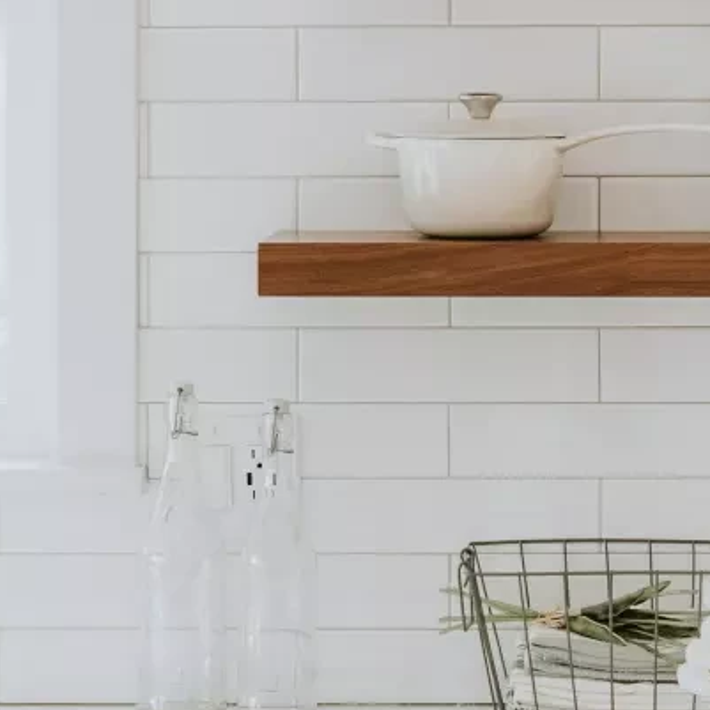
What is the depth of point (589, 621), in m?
1.664
